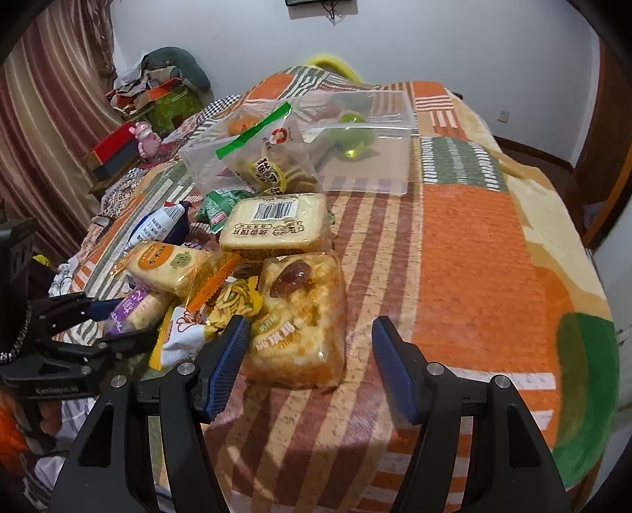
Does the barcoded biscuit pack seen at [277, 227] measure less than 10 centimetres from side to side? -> yes
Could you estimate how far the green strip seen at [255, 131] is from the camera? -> Roughly 178 millimetres.
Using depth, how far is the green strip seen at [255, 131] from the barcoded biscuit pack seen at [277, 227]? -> About 91 millimetres, straight-line.
